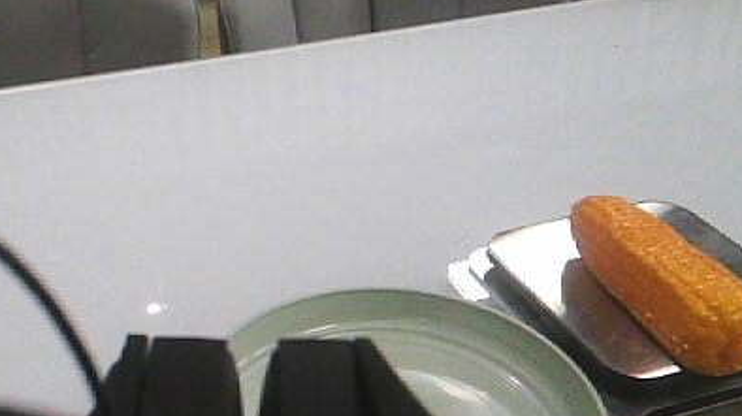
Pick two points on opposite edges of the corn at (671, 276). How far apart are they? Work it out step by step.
True size ≈ 4.6 cm
Endpoints: (633, 315), (699, 249)
Apparent size = √((699 − 633)² + (315 − 249)²) = 93 px
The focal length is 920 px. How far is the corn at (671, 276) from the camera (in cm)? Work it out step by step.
Depth = focal length × true size ÷ apparent size = 920 × 4.6 ÷ 93 = 45.5 cm
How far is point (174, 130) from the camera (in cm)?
80.8
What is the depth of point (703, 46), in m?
0.917
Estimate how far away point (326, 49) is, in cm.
96.1
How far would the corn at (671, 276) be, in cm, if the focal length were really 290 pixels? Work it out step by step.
Depth = focal length × true size ÷ apparent size = 290 × 4.6 ÷ 93 = 14.3 cm
